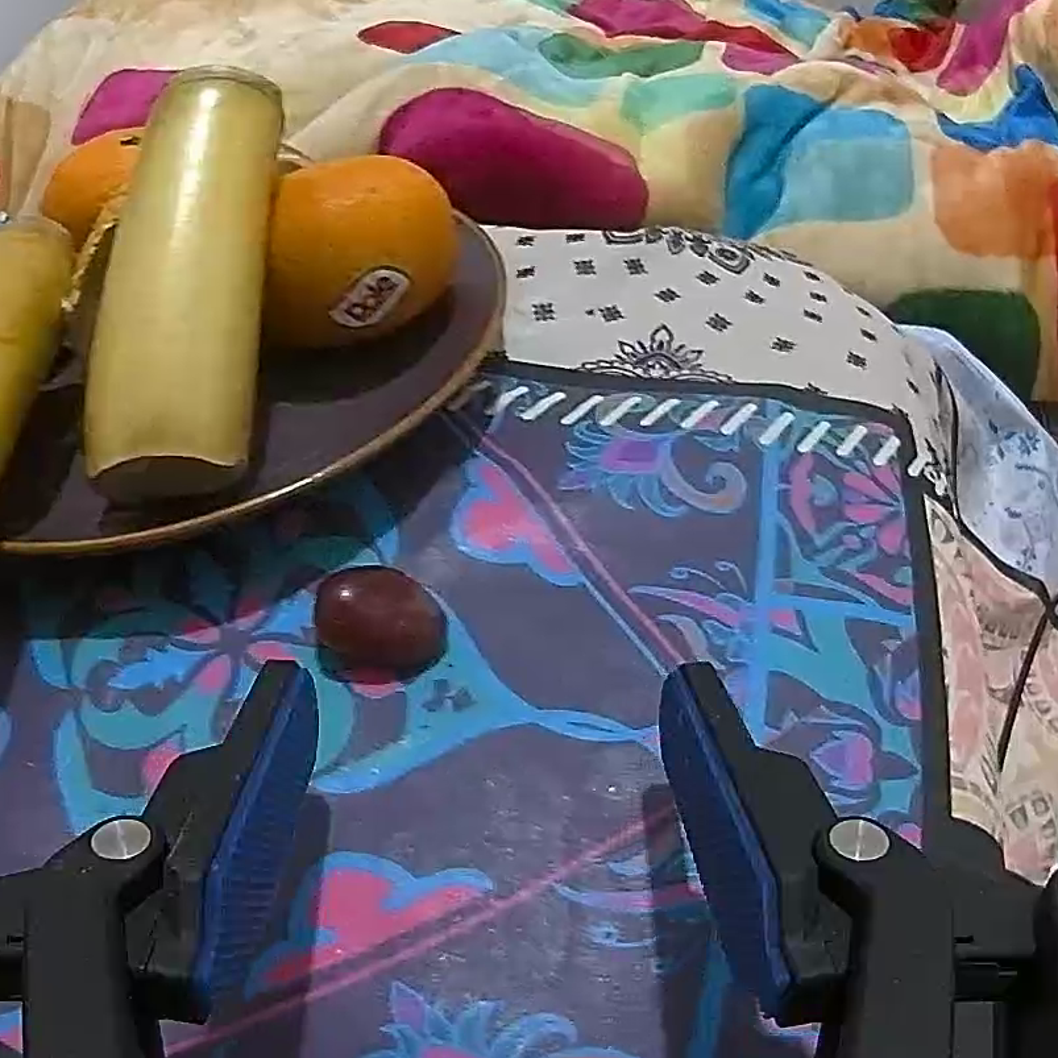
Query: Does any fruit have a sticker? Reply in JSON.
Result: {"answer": "yes"}
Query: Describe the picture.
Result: An open gripper faces a small dark red fruit on a patterned surface, with a dark plate of oranges and pale yellow cylinders behind it and colourful fabric in the background.
Query: the dark red fruit at (377, 622), width
Report lengths in cm. Format: JSON
Result: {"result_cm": 2.5}
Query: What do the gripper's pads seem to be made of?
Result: They seem to be made of ridged blue rubber or plastic.
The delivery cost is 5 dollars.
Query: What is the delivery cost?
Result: 5 dollars
